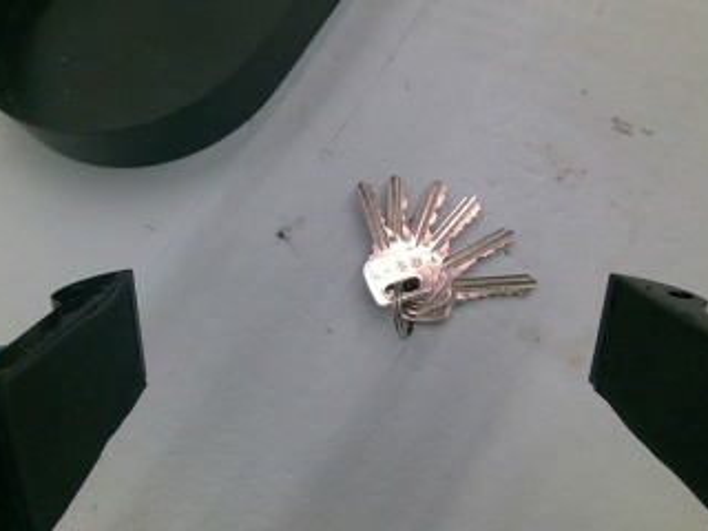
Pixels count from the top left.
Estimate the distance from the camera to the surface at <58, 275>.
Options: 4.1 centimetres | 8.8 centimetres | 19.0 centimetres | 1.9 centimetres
19.0 centimetres
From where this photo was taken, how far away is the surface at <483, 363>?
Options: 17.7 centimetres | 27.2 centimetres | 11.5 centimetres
17.7 centimetres
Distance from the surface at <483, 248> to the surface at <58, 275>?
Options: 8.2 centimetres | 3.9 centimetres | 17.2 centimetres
17.2 centimetres
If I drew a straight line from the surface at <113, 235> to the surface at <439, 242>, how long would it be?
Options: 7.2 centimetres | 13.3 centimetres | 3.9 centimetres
13.3 centimetres
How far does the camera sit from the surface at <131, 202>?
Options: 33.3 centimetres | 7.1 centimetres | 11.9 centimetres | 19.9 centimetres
19.9 centimetres
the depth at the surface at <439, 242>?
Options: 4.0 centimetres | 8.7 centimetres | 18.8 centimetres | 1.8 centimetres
18.8 centimetres
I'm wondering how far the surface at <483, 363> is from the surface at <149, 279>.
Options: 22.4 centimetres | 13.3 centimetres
13.3 centimetres
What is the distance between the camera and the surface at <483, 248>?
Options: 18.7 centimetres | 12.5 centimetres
18.7 centimetres
